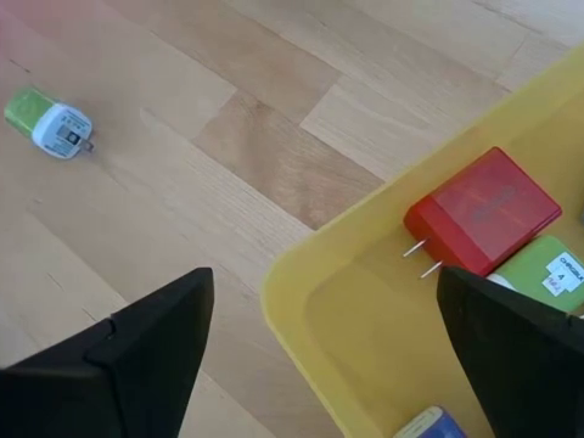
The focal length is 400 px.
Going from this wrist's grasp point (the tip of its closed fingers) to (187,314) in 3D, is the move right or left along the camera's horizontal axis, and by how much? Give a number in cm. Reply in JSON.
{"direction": "left", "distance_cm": 3.4}

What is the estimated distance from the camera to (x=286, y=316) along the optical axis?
0.661 feet

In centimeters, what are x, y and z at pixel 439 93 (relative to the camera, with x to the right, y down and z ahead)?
(9.0, -7.7, 23.8)

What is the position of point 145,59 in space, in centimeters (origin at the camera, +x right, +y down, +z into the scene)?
(-9.9, -10.8, 26.6)

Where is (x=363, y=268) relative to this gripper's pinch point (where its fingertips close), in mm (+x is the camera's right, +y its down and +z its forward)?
(26, 8, 101)

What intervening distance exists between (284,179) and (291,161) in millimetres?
12

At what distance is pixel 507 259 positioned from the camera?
177 millimetres

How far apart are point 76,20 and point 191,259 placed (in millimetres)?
203

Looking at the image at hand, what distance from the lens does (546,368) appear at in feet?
0.22

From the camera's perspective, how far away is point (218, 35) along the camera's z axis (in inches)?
10.49

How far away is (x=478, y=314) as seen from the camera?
8.6 centimetres

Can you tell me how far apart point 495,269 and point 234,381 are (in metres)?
0.14

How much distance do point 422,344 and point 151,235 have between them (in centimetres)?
15.8

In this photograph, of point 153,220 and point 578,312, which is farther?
point 153,220

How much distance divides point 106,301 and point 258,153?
119mm

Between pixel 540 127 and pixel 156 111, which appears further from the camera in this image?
pixel 156 111

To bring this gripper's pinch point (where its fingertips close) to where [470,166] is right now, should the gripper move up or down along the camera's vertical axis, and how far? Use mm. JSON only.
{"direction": "up", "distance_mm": 45}

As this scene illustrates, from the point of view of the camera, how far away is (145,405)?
6.9 centimetres

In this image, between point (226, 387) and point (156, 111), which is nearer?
point (226, 387)

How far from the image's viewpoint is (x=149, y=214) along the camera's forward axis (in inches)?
9.07

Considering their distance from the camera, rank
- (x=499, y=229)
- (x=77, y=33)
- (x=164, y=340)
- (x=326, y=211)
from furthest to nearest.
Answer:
(x=77, y=33) → (x=326, y=211) → (x=499, y=229) → (x=164, y=340)

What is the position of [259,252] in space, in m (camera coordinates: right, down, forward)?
(-0.018, 0.018, 0.217)

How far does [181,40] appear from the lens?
10.55 inches

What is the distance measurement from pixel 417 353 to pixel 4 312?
22.5cm

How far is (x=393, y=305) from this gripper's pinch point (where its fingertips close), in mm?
105

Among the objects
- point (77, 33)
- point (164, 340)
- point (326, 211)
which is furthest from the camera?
point (77, 33)

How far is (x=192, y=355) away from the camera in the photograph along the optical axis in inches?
3.55
